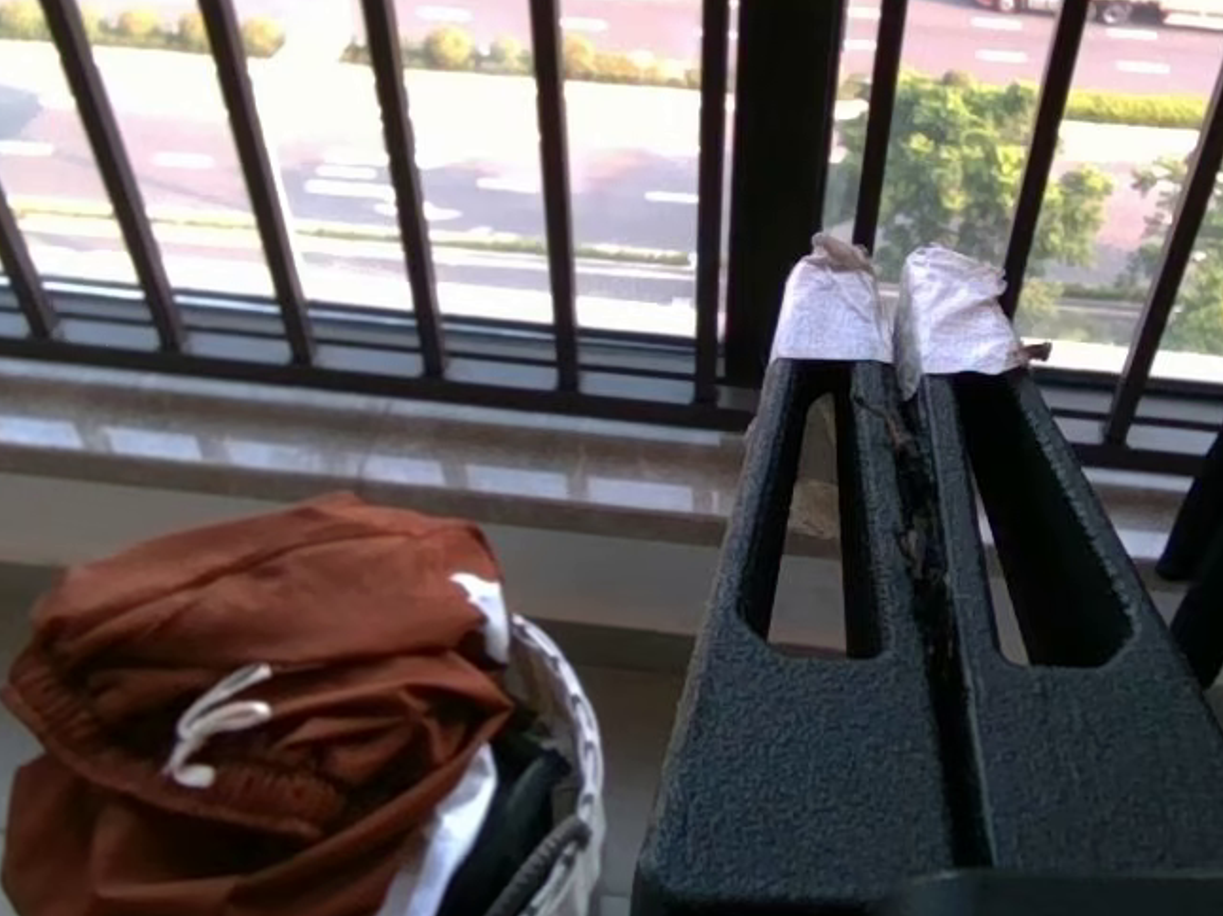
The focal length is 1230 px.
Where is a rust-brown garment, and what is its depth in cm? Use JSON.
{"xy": [167, 879], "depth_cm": 69.3}
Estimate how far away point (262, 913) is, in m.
0.687
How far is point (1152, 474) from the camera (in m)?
1.129
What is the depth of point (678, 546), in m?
1.165
